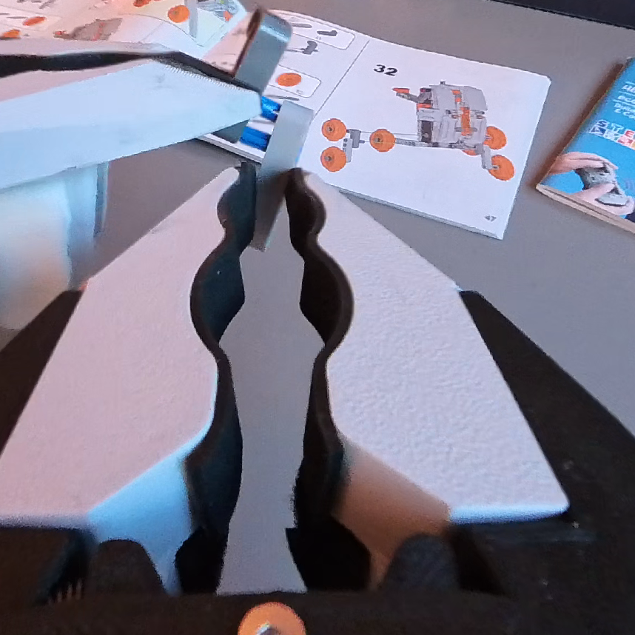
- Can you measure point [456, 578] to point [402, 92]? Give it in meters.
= 0.281
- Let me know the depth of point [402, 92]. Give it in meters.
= 0.303
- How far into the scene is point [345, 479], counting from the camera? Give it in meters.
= 0.075
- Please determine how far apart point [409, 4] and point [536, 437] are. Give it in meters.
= 0.352
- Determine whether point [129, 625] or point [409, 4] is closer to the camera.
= point [129, 625]
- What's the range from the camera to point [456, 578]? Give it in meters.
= 0.064
